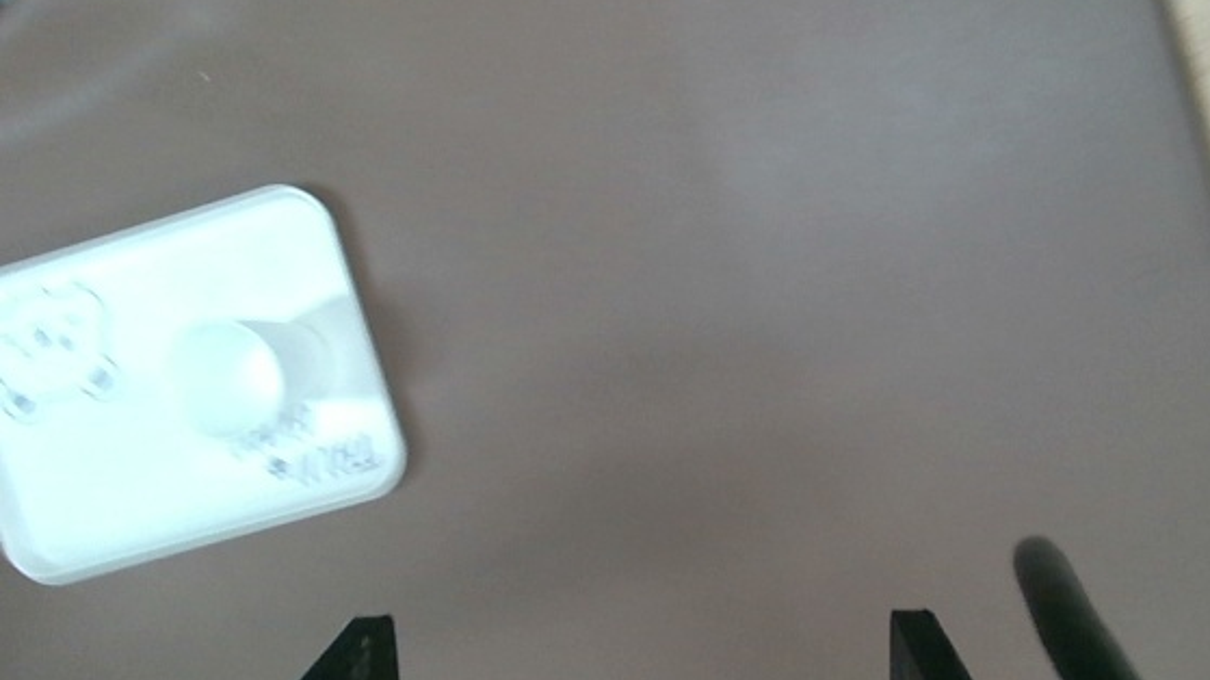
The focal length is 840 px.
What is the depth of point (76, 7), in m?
0.56
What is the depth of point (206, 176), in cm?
57.1
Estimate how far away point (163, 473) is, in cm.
59.3
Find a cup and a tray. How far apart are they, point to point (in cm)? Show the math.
Cup: pixel (228, 373), depth ≈ 50.9 cm
Tray: pixel (130, 490), depth ≈ 59.6 cm
Gap in the image plane ≈ 15.0 cm
Depth gap = 59.6 - 50.9 = 8.7 cm
Distance = √(gap in the image plane² + depth gap²) = √(15.0² + 8.7²) = 17.3 cm
